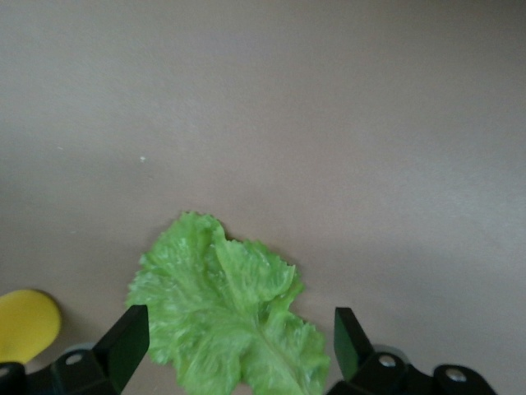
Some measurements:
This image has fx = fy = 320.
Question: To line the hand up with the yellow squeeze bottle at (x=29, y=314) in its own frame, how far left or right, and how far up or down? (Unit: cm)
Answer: 14.4 cm to the left, 2.2 cm down

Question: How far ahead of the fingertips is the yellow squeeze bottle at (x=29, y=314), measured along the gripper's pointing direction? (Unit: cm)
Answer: approximately 4.3 cm

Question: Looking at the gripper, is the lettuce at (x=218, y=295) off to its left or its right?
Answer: left

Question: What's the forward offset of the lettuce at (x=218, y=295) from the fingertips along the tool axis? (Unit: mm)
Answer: approximately 55 mm

